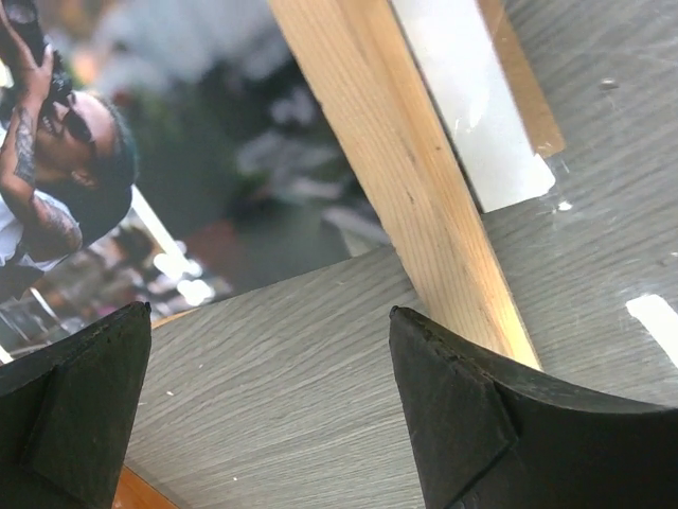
> What's the approach distance from the fingertips to the wood strip at x=341, y=32? Use cm.
About 2.8 centimeters along the axis.
> Can you see if the wood strip at x=341, y=32 is left of the fingertips? Answer yes or no.
no
